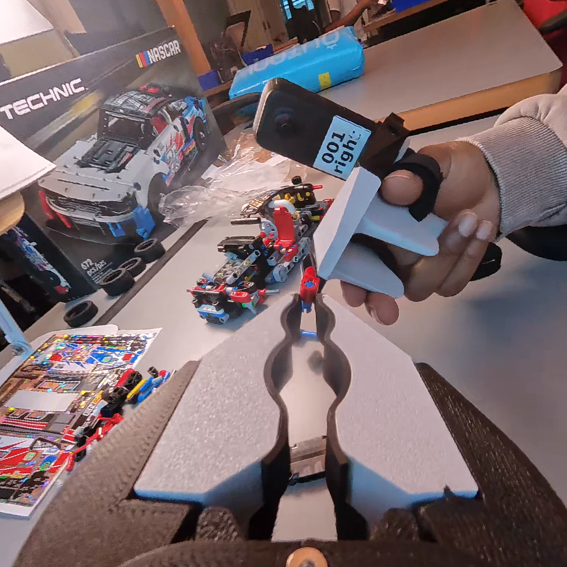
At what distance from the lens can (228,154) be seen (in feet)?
2.463

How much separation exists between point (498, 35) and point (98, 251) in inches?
38.00

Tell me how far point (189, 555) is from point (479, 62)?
0.907 metres

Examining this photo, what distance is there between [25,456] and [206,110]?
0.628m

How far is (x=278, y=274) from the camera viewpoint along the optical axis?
38.9 cm

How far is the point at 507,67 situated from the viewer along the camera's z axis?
2.027 feet

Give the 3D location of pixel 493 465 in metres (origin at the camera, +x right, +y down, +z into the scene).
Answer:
(0.042, 0.036, 0.062)

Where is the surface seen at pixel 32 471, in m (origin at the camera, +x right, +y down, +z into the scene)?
(-0.208, 0.159, 0.292)

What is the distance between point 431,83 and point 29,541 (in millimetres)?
841

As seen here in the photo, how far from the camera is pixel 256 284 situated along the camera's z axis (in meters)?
0.390

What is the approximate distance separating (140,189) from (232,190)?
18.7cm

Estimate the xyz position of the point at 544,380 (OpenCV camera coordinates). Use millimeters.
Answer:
(158, 59, 193)

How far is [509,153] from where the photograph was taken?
0.238m

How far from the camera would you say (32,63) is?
1.955 feet

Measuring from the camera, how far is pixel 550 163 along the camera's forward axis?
0.767 feet

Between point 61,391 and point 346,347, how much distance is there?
0.381 metres

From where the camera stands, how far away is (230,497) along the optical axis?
6.1 centimetres

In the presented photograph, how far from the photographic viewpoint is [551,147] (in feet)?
0.770
